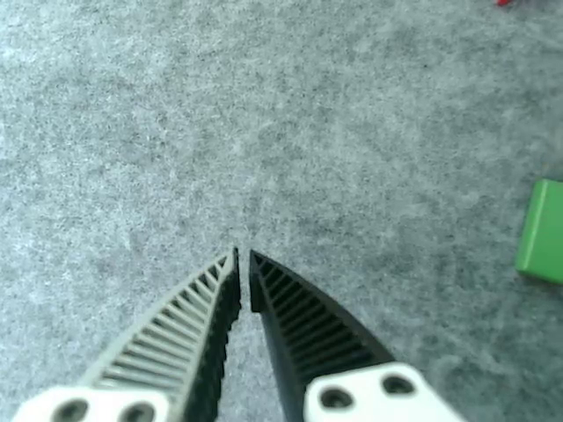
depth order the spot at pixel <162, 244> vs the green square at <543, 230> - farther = the spot at pixel <162, 244>
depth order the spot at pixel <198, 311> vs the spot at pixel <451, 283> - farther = the spot at pixel <451, 283>
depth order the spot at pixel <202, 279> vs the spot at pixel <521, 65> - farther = the spot at pixel <521, 65>
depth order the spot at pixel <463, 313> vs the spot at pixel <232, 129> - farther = the spot at pixel <232, 129>
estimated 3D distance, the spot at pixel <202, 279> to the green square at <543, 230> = 4 inches
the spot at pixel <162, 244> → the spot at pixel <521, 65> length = 6 inches
